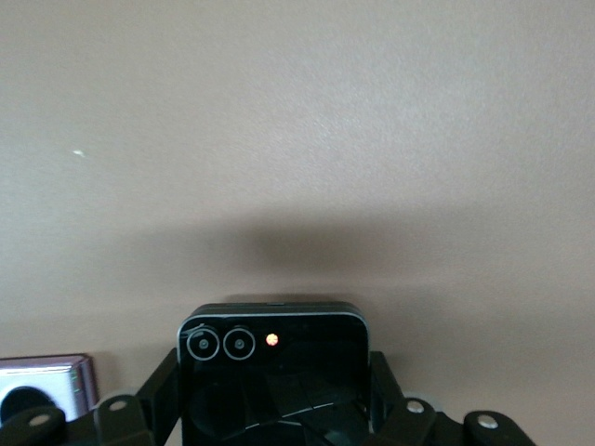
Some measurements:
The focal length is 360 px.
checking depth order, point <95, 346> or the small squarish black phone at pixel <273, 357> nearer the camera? small squarish black phone at pixel <273, 357>
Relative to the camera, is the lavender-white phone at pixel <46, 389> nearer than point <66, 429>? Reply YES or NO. NO
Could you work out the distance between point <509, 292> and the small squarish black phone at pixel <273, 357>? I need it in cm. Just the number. 11.3
